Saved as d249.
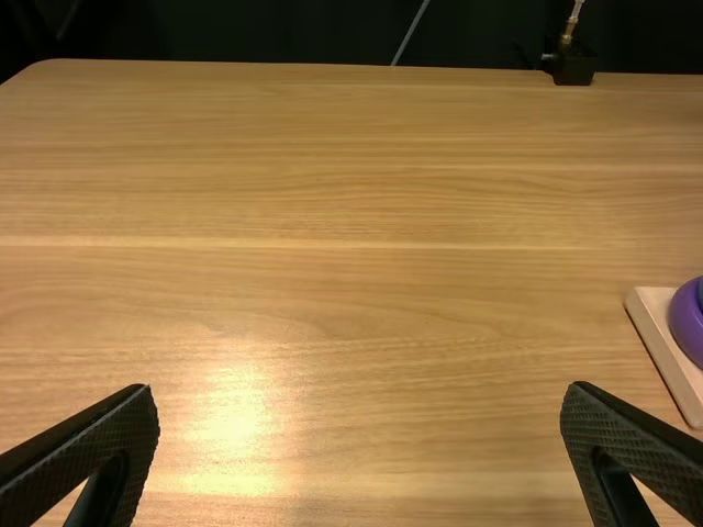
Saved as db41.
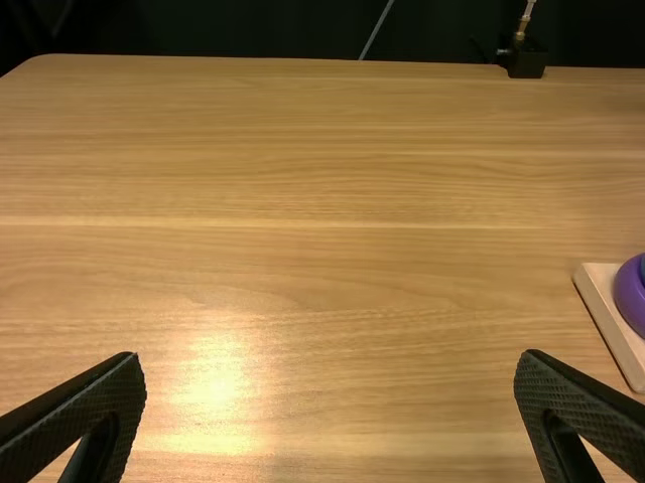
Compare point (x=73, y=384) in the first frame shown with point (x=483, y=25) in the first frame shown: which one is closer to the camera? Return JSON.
{"result": "point (x=73, y=384) in the first frame shown"}
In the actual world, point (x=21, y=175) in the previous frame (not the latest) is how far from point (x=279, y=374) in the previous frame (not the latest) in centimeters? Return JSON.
{"result_cm": 30.9}
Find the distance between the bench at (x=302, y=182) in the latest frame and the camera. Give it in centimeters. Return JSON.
{"result_cm": 35.0}
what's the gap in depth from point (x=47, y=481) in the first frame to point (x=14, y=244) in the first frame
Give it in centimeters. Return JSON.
{"result_cm": 24.4}
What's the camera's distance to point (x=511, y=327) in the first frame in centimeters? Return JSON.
{"result_cm": 26.1}
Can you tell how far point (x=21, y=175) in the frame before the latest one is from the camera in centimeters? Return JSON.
{"result_cm": 36.5}
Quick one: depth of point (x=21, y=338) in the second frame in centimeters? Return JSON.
{"result_cm": 23.1}
